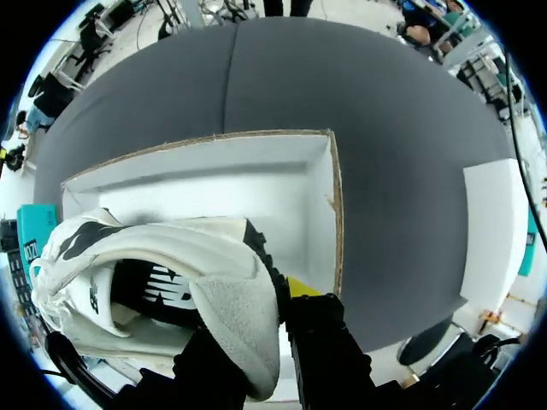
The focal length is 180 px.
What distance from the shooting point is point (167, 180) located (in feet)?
0.62

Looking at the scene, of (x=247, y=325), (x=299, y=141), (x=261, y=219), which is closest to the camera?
(x=247, y=325)

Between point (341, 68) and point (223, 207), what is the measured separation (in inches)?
11.29

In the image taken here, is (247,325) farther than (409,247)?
No

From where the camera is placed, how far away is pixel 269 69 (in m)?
0.22

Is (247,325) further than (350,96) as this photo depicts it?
No

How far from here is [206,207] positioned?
19.7 centimetres

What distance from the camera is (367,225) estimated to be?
0.22 metres

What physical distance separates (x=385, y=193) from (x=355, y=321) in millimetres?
200

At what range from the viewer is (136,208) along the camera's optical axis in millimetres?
195

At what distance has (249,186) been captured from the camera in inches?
7.81

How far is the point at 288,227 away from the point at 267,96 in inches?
7.18

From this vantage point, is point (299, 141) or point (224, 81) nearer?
point (299, 141)

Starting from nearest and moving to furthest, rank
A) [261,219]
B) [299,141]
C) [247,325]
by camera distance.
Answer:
[247,325]
[299,141]
[261,219]

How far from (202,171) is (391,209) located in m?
0.25

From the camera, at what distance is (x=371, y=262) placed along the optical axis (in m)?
0.22

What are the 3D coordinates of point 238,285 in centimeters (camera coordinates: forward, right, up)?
(6.8, -1.4, -3.1)

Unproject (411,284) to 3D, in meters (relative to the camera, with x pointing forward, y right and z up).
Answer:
(0.219, 0.232, -0.126)

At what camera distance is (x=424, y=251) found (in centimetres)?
21.8

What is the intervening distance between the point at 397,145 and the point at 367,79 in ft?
0.42

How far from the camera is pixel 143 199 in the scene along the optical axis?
193 millimetres

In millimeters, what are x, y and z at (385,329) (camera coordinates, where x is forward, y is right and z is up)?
(222, 197, -212)

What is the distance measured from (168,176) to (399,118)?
353 millimetres
